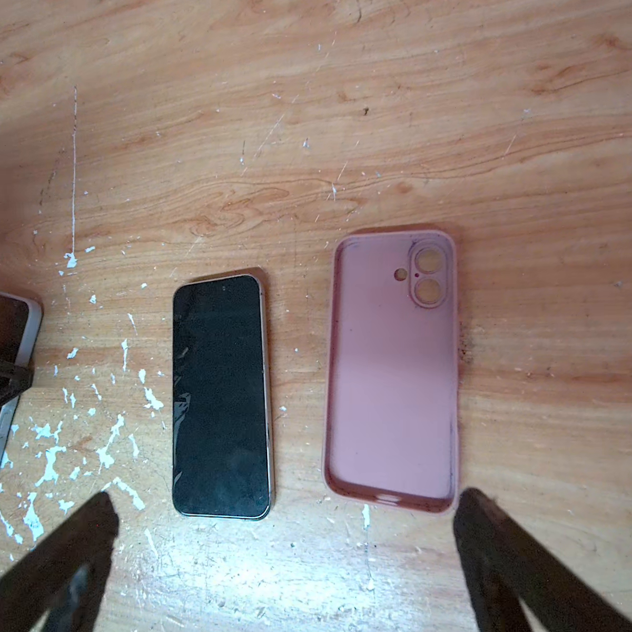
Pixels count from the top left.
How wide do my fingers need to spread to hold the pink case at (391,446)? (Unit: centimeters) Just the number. 7
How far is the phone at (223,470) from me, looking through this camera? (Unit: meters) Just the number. 0.23
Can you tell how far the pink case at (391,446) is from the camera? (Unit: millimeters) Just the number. 206
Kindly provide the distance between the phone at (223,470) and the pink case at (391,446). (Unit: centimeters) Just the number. 11
